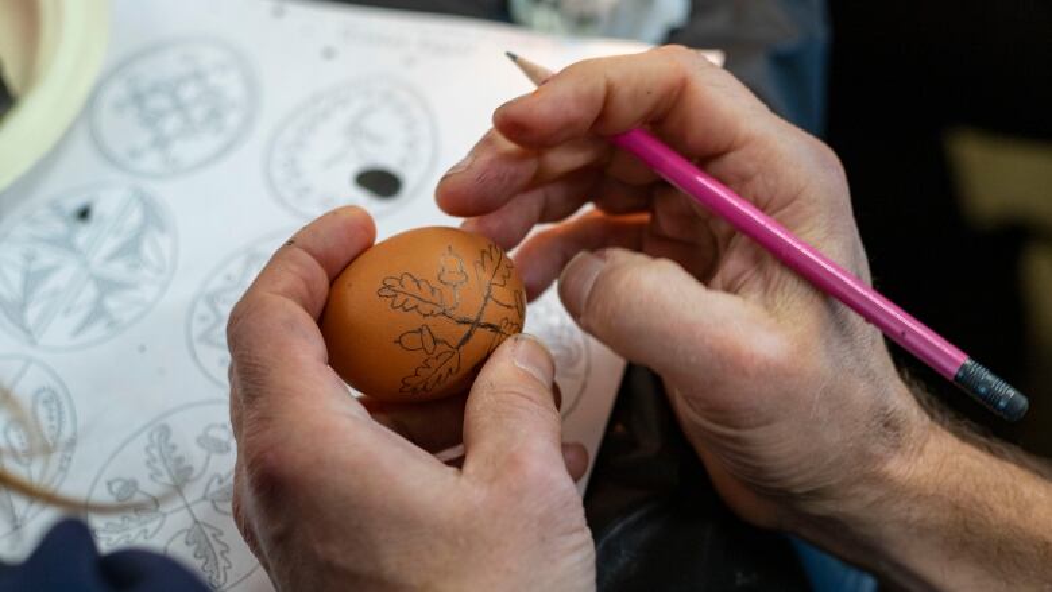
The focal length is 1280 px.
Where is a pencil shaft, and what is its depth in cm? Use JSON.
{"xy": [815, 267], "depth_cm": 32.4}
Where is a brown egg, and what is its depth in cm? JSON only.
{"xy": [421, 313], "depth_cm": 31.7}
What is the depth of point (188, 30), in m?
0.454
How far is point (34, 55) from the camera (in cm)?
42.9
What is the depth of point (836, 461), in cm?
34.0
